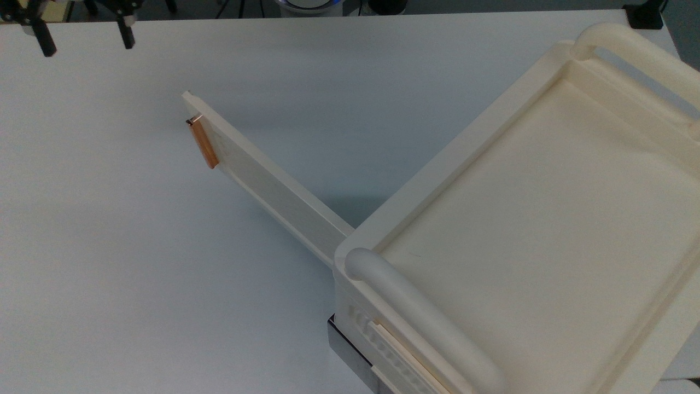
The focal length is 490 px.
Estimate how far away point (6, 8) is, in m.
0.530
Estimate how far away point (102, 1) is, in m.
0.534
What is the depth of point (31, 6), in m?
0.530
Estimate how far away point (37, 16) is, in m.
0.543
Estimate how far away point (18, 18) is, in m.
0.543
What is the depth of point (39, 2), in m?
0.526
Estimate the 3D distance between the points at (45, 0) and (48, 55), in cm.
6.0
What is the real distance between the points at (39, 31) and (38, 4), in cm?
3.3
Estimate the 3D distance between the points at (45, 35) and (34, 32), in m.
0.011
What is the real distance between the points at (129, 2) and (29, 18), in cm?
11.2
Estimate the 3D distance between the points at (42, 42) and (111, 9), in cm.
9.2
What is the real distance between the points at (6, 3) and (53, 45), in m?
0.061
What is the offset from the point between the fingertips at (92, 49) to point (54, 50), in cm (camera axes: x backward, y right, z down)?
0.3, -4.3, 0.1
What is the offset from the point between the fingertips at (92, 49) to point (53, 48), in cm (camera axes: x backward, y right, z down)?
0.6, -4.2, 0.1
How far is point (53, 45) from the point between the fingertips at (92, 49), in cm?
4.4
